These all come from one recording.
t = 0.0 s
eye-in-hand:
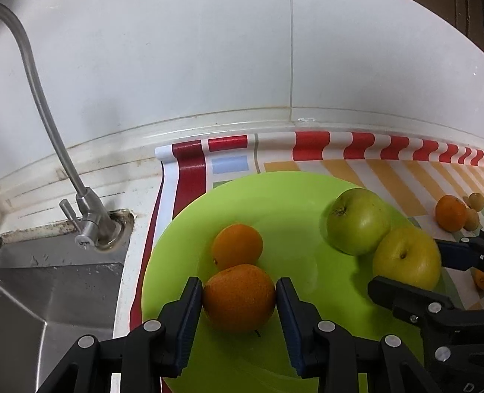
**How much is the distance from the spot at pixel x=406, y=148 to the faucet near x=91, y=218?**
40.0 centimetres

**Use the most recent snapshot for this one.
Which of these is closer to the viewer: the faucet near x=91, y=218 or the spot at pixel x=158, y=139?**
the faucet near x=91, y=218

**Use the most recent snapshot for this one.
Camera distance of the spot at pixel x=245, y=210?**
19.1 centimetres

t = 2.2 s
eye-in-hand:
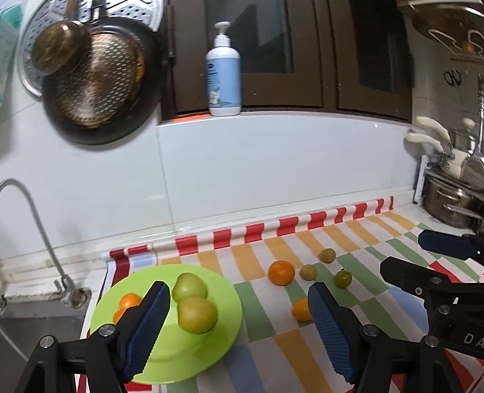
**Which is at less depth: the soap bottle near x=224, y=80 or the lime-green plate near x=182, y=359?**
the lime-green plate

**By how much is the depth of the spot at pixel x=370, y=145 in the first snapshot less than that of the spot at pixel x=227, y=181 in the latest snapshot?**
17.0 centimetres

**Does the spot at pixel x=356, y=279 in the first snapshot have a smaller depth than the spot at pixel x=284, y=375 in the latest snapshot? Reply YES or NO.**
YES

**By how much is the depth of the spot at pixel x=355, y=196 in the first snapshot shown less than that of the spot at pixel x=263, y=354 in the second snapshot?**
7.7 centimetres

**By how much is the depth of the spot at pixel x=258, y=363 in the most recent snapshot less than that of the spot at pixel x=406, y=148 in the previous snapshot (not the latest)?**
5.7 centimetres

